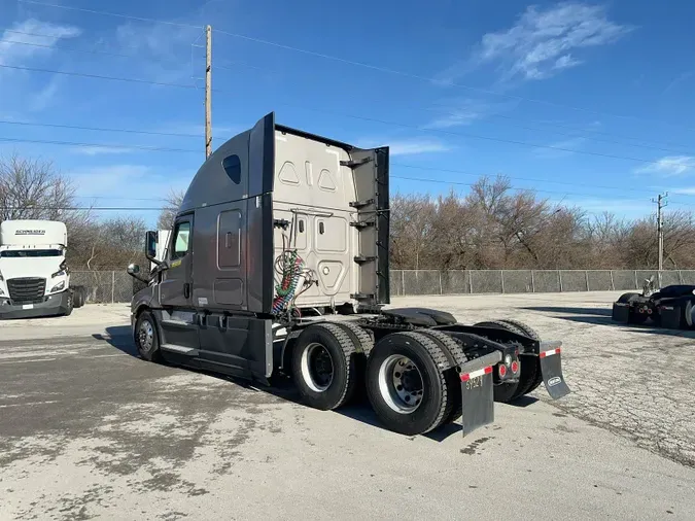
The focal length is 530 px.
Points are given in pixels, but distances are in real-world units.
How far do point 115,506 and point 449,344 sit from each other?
3146 millimetres

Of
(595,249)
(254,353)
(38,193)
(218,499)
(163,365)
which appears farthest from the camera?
(595,249)

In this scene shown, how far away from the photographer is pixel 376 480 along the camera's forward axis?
4164 millimetres

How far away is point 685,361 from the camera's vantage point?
372 inches

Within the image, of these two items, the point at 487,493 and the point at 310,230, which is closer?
the point at 487,493

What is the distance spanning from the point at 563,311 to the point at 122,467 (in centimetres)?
1973

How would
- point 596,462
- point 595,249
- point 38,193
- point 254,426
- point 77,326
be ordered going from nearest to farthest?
point 596,462 < point 254,426 < point 77,326 < point 38,193 < point 595,249

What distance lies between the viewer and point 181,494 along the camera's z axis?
388 cm

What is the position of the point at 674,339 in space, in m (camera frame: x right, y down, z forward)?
(7.84, 1.89, 12.58)

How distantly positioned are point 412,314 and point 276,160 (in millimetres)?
2849

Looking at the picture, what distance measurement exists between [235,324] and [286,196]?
1.92 meters

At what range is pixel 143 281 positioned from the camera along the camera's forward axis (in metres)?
9.63

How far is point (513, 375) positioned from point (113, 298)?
25.2 metres

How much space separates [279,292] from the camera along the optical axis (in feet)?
23.3

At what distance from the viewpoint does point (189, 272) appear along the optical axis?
8172 millimetres

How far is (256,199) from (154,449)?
325cm

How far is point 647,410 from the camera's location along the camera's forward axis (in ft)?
20.4

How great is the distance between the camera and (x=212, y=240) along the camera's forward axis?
7648 millimetres

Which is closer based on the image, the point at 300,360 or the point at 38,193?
the point at 300,360

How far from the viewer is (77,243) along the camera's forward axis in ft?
106

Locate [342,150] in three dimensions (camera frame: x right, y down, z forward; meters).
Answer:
(-0.08, -1.72, 8.26)

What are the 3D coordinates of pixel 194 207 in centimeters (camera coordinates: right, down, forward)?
(-237, -82, 812)

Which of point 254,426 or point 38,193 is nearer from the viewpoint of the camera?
point 254,426
